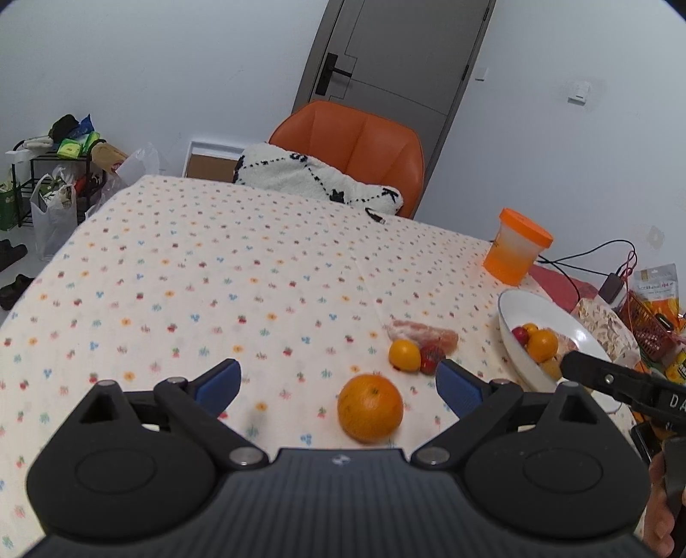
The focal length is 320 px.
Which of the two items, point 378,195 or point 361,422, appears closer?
point 361,422

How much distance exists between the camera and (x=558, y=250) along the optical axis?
0.961m

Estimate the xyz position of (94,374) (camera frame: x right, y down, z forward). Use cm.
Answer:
(-15.8, 5.7, 15.4)

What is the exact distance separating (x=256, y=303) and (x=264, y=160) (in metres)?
0.663

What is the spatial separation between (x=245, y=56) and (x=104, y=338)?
5.271 feet

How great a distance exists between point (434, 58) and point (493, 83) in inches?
14.26

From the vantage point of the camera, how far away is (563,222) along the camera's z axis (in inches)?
37.03

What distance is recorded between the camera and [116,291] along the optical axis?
0.713 ft

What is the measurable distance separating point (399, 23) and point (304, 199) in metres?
1.490

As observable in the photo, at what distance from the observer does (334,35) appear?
1241 mm

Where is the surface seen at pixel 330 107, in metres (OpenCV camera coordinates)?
(-0.033, -0.568, 0.904)

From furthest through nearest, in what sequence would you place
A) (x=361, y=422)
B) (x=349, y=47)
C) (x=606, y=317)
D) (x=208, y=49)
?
1. (x=349, y=47)
2. (x=208, y=49)
3. (x=606, y=317)
4. (x=361, y=422)

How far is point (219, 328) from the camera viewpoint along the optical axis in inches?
9.01

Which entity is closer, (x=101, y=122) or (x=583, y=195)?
(x=583, y=195)

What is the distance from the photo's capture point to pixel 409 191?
0.872m

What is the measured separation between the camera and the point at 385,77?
4.680 ft

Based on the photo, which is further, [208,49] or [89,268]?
[208,49]

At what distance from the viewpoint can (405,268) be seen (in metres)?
0.408

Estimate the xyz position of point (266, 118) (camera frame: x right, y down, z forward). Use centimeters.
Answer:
(-38.0, -86.8, 145.6)

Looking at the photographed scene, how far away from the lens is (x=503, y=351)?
1.043 feet

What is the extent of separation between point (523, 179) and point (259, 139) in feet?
4.255

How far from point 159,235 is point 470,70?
189.8 centimetres

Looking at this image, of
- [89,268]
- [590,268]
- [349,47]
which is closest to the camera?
[89,268]
